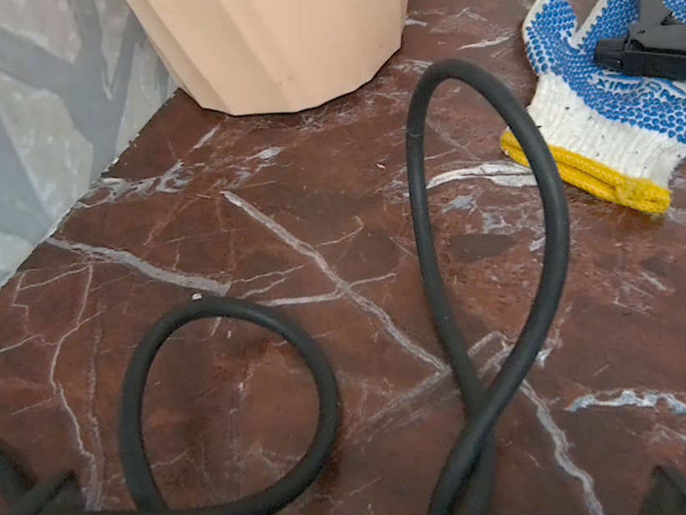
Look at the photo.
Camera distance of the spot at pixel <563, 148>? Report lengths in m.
About 0.249 metres.
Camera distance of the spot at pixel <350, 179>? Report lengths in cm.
Somewhere near 27.4 centimetres.
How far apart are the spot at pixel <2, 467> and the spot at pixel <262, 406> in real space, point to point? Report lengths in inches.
About 3.5 inches apart.
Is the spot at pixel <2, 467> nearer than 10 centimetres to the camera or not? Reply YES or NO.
NO
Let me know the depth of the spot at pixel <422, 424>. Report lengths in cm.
I'd say 19.6 centimetres.
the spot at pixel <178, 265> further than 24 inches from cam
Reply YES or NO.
NO
